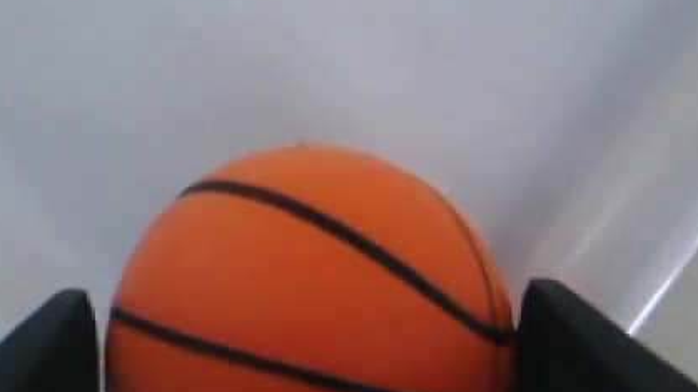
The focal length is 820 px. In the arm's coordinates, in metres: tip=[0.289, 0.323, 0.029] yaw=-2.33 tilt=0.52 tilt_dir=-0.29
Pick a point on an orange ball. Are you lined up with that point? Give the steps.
Orange ball: at (304, 259)
Going straight down, the gripper lands at: (317, 357)
Gap right in the picture ≈ 0.003 m
Gap up in the picture ≈ 0.015 m
Picture right, in the arm's axes = (cos(yaw), sin(yaw)) = (cos(-2.33), sin(-2.33)) = (-0.688, -0.725)
Picture up, in the arm's axes = (-sin(yaw), cos(yaw)) = (0.725, -0.688)
Move = gap right × picture right + gap up × picture up = 0.003 × (-0.688, -0.725) + 0.015 × (0.725, -0.688) = (0.009, -0.012) m
New position = tip + move = (0.289, 0.323) + (0.009, -0.012) = (0.298, 0.311) m
Distance to move = √(0.009² + (-0.012)²) = 0.015 m
Lined up (within 0.02 m)? 0.015 < 0.02, so yes
